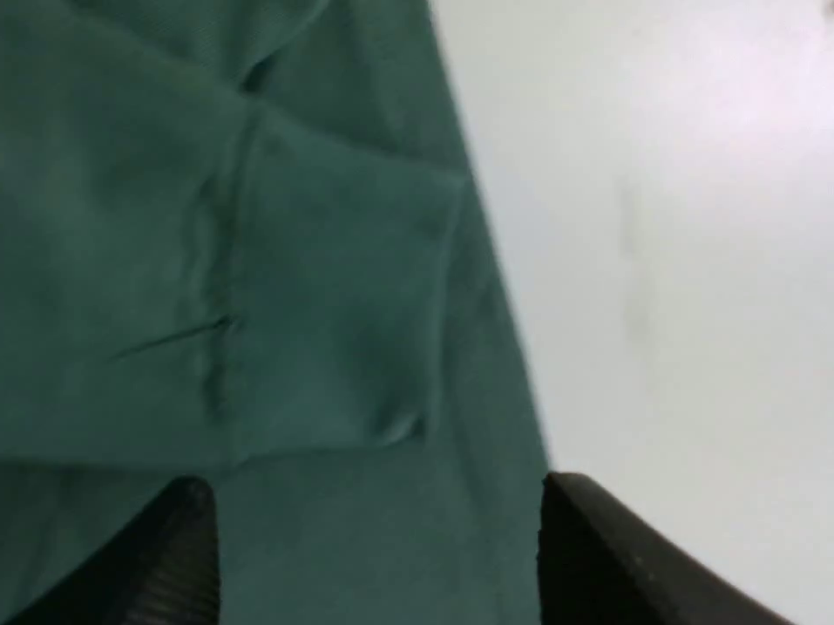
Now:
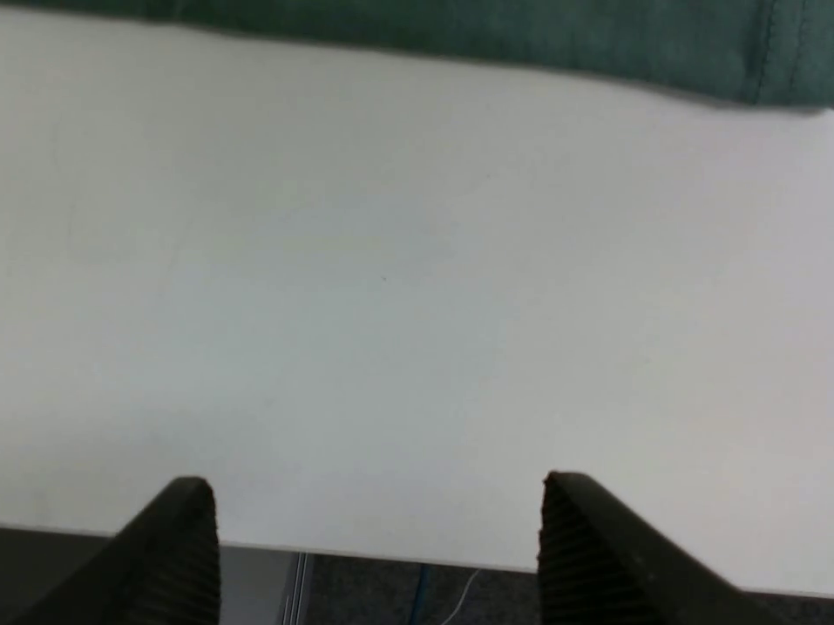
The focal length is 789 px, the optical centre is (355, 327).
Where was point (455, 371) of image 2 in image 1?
out of view
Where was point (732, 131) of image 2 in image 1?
out of view
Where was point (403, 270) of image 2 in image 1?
out of view
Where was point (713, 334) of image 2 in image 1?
out of view
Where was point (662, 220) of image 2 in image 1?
out of view
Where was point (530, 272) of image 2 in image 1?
out of view
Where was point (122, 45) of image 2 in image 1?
out of view
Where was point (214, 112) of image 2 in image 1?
out of view
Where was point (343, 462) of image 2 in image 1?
out of view
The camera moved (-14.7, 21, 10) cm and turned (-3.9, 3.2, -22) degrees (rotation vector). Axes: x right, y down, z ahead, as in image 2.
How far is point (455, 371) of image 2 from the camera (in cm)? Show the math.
In image 1: out of view, so can't triangulate
Depth by eye ≈ 19.0 cm
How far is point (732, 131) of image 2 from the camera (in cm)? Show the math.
In image 1: out of view, so can't triangulate
Depth by eye ≈ 17.7 cm
